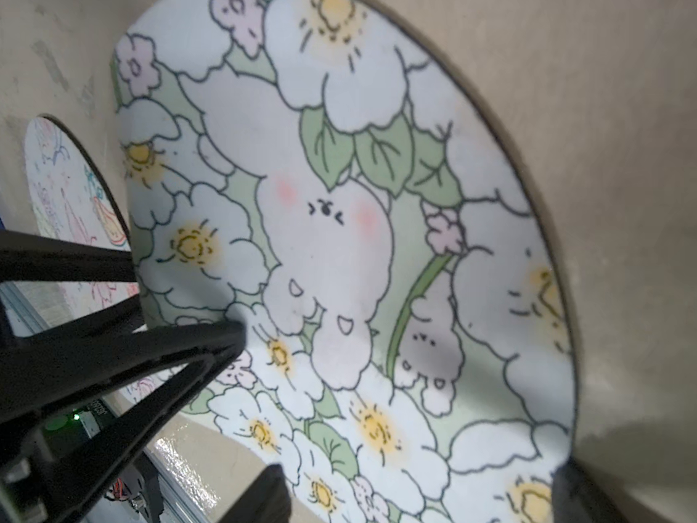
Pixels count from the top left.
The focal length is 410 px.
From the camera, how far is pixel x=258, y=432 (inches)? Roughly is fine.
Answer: 8
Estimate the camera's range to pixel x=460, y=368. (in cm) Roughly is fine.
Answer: 10
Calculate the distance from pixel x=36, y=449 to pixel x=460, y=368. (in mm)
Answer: 133
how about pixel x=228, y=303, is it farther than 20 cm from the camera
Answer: no
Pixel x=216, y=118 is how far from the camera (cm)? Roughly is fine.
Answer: 14
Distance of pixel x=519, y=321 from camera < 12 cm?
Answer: yes
